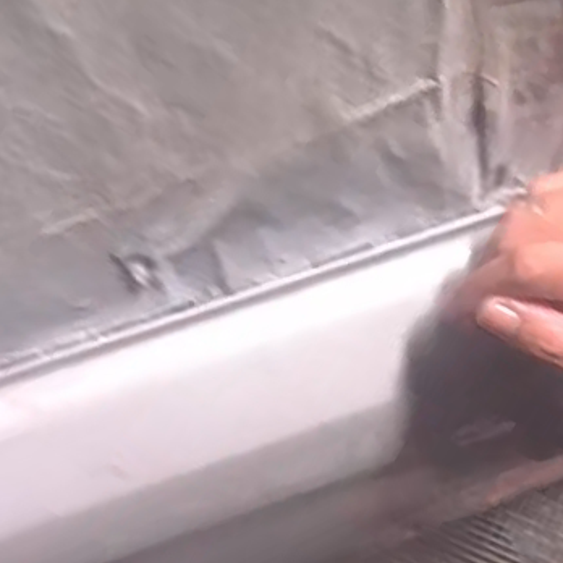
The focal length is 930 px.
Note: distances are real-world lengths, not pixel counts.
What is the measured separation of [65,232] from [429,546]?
1.098 metres

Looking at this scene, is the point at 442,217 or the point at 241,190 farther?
the point at 442,217

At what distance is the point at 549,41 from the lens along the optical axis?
0.364 meters

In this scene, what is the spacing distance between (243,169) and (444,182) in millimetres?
93

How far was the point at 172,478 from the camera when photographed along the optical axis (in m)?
0.435

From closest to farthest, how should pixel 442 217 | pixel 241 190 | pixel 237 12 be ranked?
pixel 237 12, pixel 241 190, pixel 442 217

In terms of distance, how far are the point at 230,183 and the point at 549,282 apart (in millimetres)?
132

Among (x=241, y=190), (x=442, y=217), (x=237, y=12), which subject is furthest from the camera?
(x=442, y=217)

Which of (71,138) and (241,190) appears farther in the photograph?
(241,190)

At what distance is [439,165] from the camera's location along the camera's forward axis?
400mm

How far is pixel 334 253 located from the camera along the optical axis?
421 millimetres

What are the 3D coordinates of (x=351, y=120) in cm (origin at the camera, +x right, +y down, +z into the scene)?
(2.7, -6.0, 36.3)

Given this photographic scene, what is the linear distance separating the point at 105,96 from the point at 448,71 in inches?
5.11

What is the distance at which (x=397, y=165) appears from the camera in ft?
1.288

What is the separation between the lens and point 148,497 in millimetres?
442

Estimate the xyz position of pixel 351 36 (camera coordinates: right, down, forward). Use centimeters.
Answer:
(2.5, -8.4, 34.0)

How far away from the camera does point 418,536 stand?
1340 millimetres

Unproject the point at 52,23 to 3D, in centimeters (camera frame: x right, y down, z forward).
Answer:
(-6.9, -7.8, 30.6)

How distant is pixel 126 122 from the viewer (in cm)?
33.7

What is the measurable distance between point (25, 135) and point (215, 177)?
72 millimetres

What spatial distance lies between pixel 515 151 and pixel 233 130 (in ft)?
0.430

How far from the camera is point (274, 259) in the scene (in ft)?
1.358
